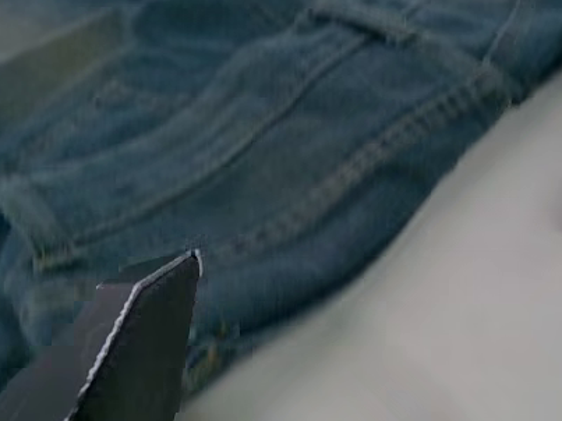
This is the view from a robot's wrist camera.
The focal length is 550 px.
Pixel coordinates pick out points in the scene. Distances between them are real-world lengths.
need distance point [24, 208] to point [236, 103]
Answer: 101 mm.
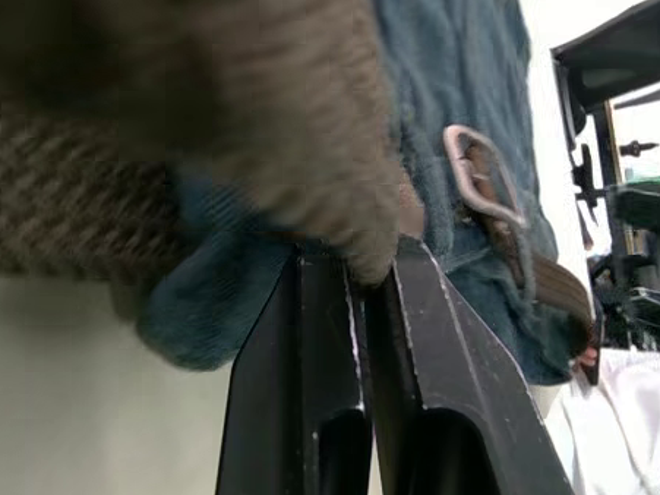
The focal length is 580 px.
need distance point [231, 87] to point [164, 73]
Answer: 8 mm.
